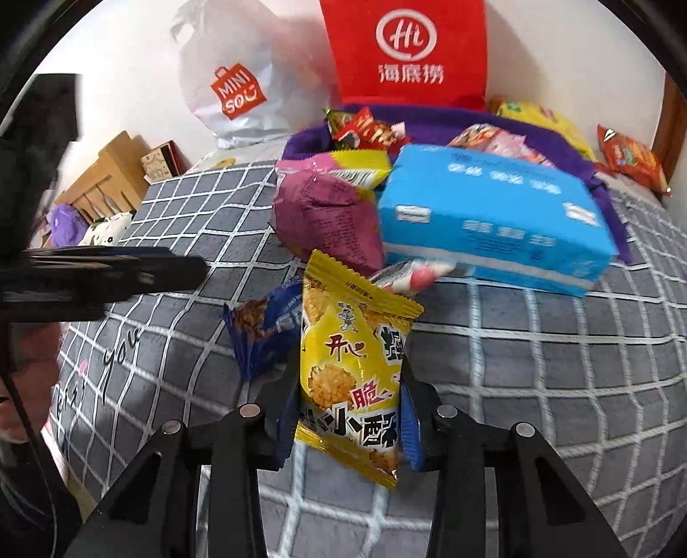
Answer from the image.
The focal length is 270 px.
The depth gap between the surface at (415, 380) and the farther surface at (316, 119) is 29.8 cm.
The depth gap between the surface at (182, 275) and the farther surface at (196, 111) is 26.4 cm.
The depth gap between the surface at (187, 317) and the farther surface at (383, 66) is 11.6 cm.
The camera is separated from the surface at (342, 175) by 16.9 cm.
